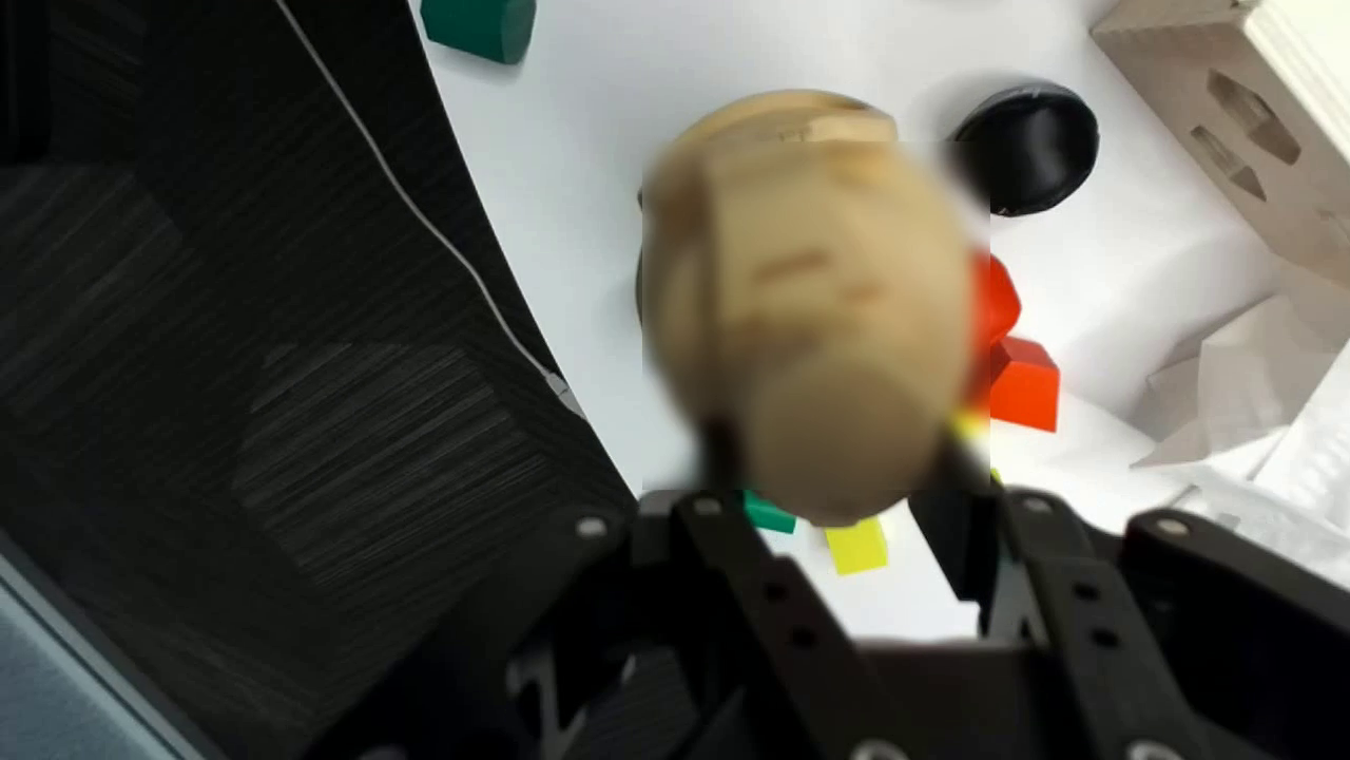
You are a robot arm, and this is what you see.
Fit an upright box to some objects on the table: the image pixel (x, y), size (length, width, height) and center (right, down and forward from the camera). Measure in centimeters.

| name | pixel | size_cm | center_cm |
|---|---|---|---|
| red block | [1025, 381] | [3.5, 3.2, 3.6] | [17.4, -0.1, 39.1] |

